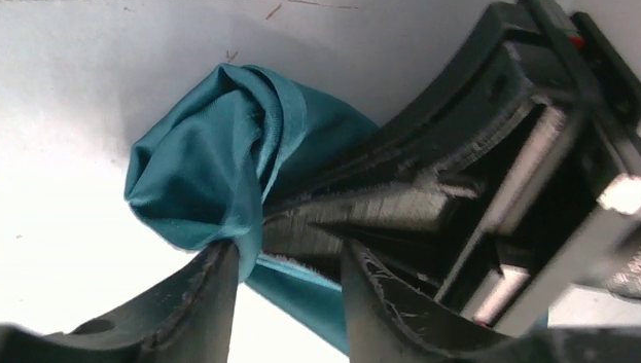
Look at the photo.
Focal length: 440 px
estimated depth of the spot at (x=609, y=39)	115mm
proximity winner the spot at (x=144, y=322) vs the spot at (x=437, y=249)	the spot at (x=144, y=322)
further back: the spot at (x=343, y=9) or the spot at (x=531, y=132)	the spot at (x=343, y=9)
the spot at (x=1, y=260) z-depth	163mm
